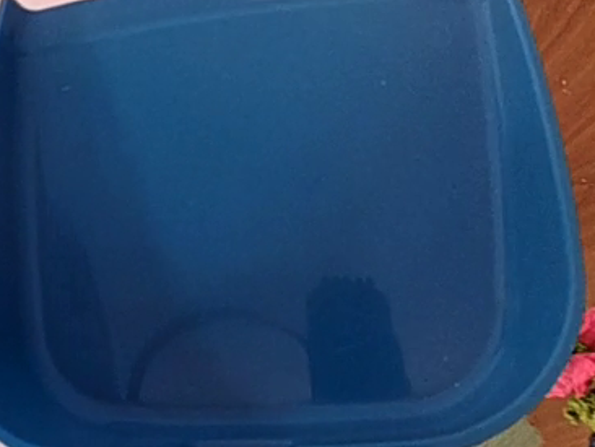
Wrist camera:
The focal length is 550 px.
How distant is the spot at pixel (95, 402) from the blue dustpan located at (257, 230) (centimeters)? -> 5.0
The spot at pixel (218, 104) — depth (centimeters)? -> 11.9
What distance separates the blue dustpan located at (257, 230) from the camera (centimeters)? -> 11.1
Estimate depth: the spot at pixel (77, 324). I need it in centimeters. -> 11.0
